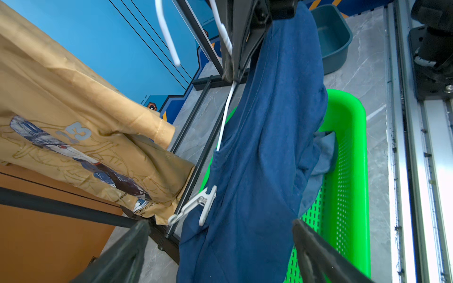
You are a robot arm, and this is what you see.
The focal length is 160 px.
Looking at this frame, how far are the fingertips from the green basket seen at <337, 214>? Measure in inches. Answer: 10.3 in
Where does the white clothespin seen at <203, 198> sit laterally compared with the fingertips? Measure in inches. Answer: left: 0.9 in
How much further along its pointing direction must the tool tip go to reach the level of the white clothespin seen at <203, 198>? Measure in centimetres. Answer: 8.0 cm
